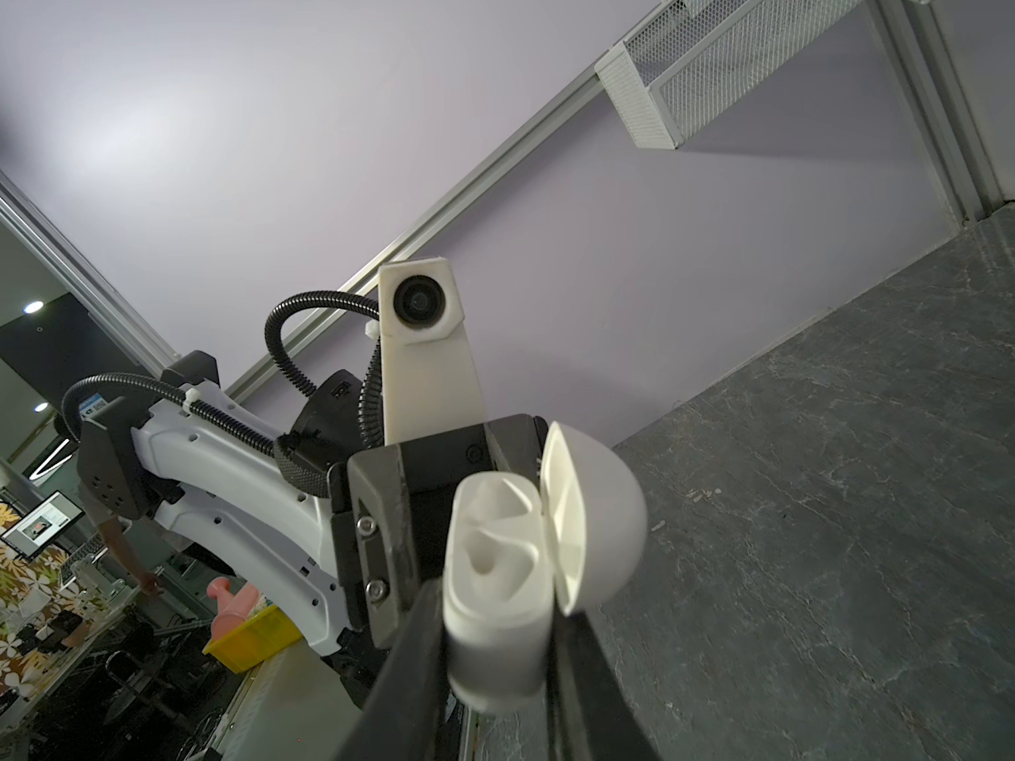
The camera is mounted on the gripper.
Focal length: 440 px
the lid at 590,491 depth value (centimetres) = 8.4
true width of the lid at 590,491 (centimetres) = 1.9
